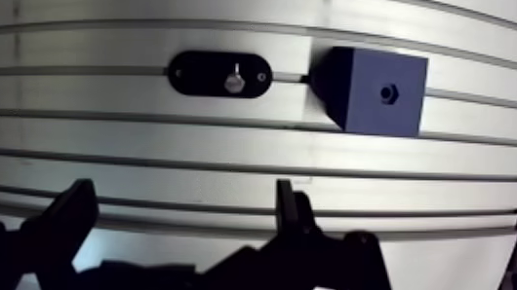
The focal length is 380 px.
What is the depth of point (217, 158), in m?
0.400
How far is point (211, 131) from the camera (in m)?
0.392
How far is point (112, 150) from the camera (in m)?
0.394
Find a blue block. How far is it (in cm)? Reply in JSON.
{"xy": [367, 82], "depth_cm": 31.2}
